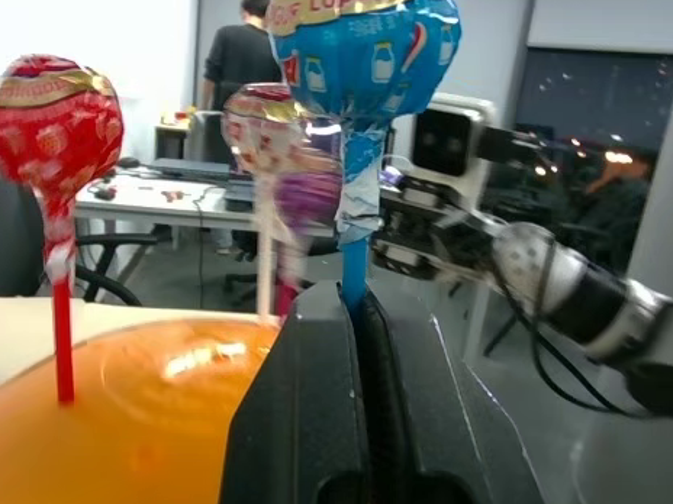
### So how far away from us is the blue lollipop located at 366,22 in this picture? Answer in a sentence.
The blue lollipop located at 366,22 sits about 3.9 inches away.

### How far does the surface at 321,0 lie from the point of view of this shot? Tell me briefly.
4.0 inches, roughly.

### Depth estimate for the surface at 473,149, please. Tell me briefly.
Close to 14.2 inches.

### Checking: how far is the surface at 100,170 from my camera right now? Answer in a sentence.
The camera is 5.6 inches from the surface at 100,170.

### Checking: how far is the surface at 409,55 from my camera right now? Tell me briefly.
4.0 inches, roughly.

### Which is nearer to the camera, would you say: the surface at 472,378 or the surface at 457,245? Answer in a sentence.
I'd say the surface at 472,378.

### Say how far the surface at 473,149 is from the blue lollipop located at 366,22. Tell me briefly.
approx 10.8 inches

